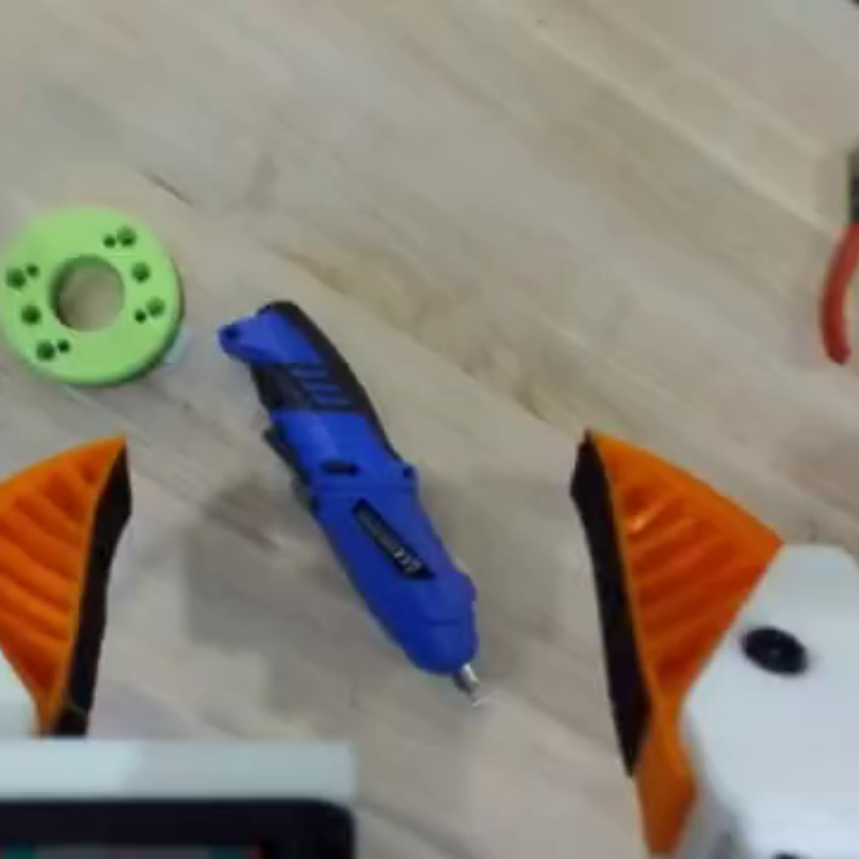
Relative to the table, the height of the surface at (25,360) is 19 millimeters.
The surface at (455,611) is 49 millimeters above the table.
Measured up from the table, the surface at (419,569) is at 54 millimeters.
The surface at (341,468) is 42 millimeters above the table.
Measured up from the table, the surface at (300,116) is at 0 millimeters.
